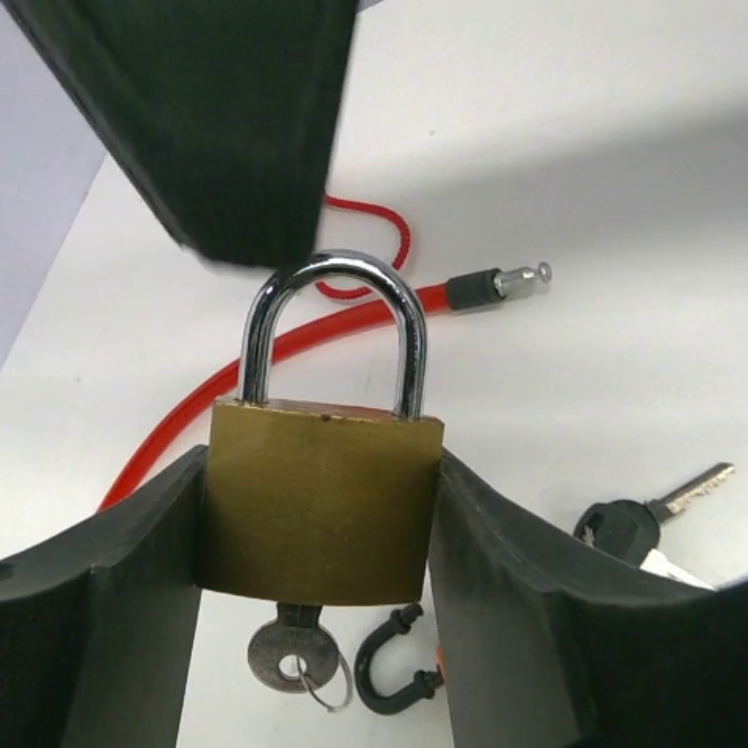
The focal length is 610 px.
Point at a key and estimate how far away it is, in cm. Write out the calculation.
Position in the image: (295, 635)
Opposite edges: (248, 648), (337, 648)
Size in the image = 337 - 248 = 89 px
Physical size ≈ 1.8 cm
Distance = focal length · physical size / size in the image = 610 · 1.8 / 89 = 12.3 cm
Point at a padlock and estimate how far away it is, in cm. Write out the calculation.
Position in the image: (317, 515)
Opposite edges: (307, 603), (346, 251)
Size in the image = √((346 - 307)² + (603 - 251)²) = 354 px
Physical size ≈ 7.1 cm
Distance = focal length · physical size / size in the image = 610 · 7.1 / 354 = 12.2 cm
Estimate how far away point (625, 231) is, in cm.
26.5
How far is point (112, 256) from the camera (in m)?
0.567
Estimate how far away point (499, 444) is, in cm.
25.6
